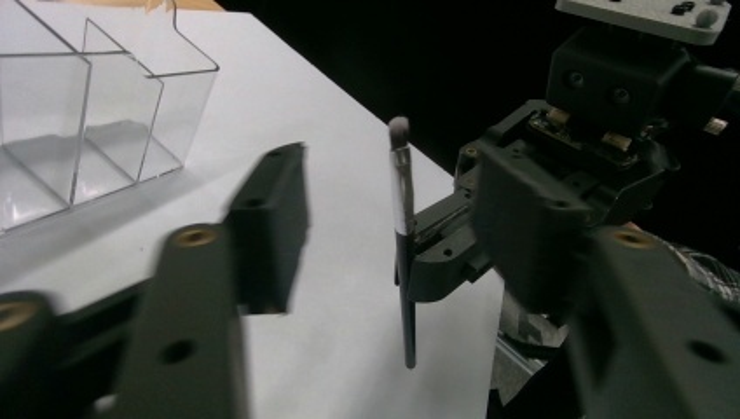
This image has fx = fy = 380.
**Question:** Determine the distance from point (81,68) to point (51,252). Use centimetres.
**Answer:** 9.8 centimetres

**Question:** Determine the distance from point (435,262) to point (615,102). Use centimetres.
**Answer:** 10.8 centimetres

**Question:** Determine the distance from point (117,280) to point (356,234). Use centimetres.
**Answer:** 18.5 centimetres

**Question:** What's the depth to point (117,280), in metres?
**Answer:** Close to 0.199 metres.

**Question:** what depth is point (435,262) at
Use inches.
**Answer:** The depth is 4.8 inches.

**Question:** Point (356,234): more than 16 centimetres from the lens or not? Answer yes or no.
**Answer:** Yes.

